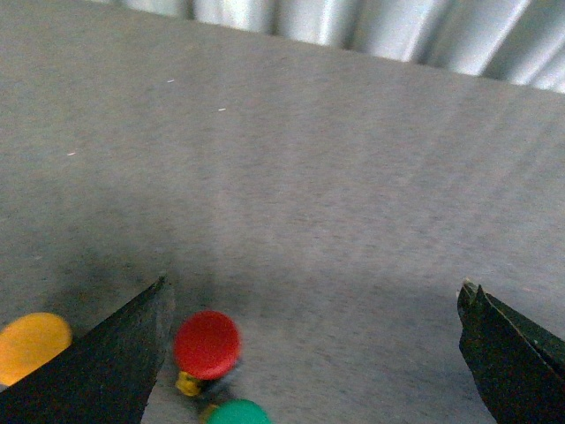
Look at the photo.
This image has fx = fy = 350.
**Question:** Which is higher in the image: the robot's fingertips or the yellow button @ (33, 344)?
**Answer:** The robot's fingertips

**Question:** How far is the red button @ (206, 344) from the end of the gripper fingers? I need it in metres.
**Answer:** 0.117 m

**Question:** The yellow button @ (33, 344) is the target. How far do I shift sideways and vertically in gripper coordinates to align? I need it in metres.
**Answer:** Left 0.142 m, then down 0.082 m

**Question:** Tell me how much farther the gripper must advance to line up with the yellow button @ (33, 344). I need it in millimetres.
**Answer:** 50 mm

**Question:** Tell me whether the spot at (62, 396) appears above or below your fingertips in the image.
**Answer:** Below

